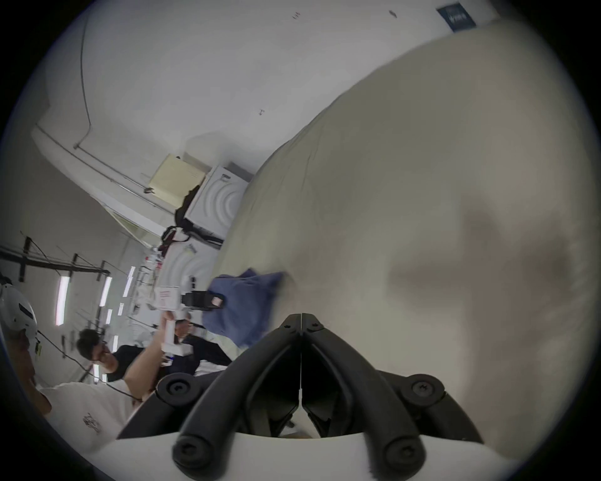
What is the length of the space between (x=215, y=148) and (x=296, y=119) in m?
0.824

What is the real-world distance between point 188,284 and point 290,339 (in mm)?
417

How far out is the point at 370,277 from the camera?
0.218 meters

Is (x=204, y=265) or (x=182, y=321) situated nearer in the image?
(x=182, y=321)

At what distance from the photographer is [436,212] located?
17.3cm

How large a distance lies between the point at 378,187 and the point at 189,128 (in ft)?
5.321

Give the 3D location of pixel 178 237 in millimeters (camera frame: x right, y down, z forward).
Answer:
(-839, -23, 1042)

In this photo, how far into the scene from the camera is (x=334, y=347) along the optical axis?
0.071 meters

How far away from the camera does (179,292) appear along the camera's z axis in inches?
13.84

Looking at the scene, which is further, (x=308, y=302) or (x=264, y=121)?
(x=264, y=121)

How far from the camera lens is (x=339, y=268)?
26.7 centimetres

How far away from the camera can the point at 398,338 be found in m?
0.154

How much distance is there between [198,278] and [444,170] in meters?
1.322

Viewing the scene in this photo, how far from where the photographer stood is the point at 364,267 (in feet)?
0.760

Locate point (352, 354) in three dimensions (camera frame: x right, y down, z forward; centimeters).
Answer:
(2.2, 4.9, 6.4)

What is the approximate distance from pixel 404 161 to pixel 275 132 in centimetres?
111.2

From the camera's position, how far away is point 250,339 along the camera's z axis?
335 mm

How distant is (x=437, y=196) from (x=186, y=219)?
1380 mm

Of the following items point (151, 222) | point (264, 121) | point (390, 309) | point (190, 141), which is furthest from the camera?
point (151, 222)

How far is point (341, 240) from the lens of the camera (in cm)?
28.7

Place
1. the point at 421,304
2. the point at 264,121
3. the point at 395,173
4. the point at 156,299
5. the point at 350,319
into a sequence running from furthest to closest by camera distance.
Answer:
1. the point at 264,121
2. the point at 156,299
3. the point at 395,173
4. the point at 350,319
5. the point at 421,304

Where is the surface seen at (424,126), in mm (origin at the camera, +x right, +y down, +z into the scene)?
(220, -202, 222)

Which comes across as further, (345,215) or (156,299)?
(156,299)
